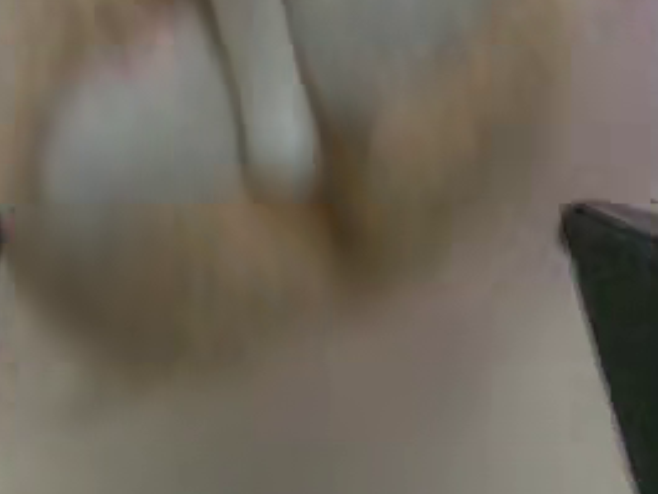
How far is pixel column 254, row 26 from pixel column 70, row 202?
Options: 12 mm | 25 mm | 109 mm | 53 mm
25 mm
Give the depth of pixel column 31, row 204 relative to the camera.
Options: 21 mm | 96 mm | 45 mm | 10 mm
96 mm
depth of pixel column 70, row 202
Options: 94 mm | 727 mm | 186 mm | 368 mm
94 mm
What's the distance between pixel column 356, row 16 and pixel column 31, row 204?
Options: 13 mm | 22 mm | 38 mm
38 mm
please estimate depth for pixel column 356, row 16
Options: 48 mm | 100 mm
100 mm
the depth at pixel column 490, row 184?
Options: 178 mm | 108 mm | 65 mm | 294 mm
108 mm
